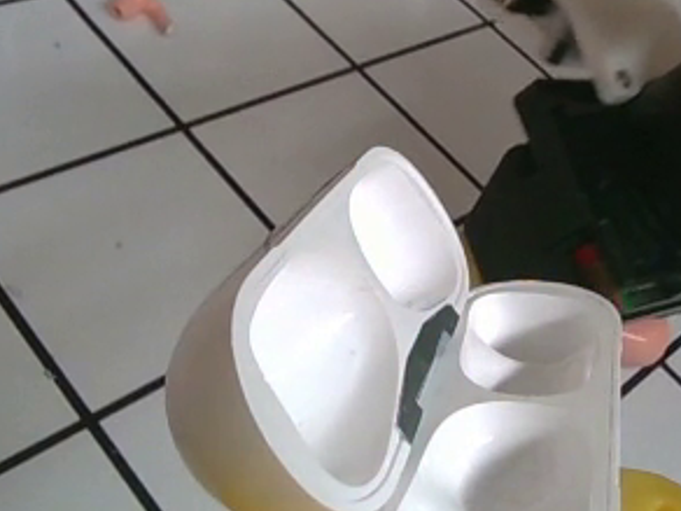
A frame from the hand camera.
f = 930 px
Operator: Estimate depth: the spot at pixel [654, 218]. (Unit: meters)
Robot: 0.240 meters
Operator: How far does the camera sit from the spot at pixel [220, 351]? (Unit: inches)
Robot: 2.8 inches
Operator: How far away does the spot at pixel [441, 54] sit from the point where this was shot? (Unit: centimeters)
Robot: 47.8 centimeters
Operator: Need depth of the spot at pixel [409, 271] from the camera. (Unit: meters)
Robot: 0.097 meters
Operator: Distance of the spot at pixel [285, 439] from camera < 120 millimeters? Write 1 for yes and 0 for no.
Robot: 1
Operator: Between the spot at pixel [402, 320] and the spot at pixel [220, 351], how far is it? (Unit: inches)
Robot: 0.9 inches
